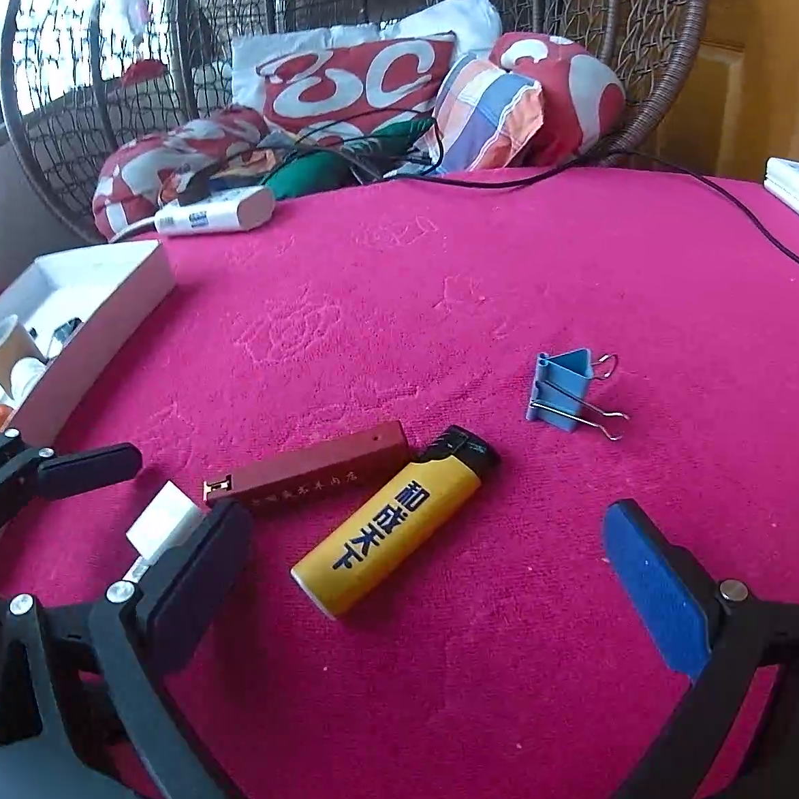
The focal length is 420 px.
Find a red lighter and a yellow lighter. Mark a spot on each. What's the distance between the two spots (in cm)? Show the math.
Red lighter: pixel (312, 470), depth: about 13.9 cm
Yellow lighter: pixel (394, 521), depth: about 12.7 cm
Offset across the image: about 3.2 cm
Depth offset = 13.9 - 12.7 = 1.2 cm
Distance = sqrt(offset across the image^2 + depth offset^2) = sqrt(3.2^2 + 1.2^2) = 3.4 cm
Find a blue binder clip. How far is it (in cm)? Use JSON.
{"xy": [561, 392], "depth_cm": 14.5}
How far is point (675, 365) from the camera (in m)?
0.173
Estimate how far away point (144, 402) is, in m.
0.198
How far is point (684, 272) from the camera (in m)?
0.221
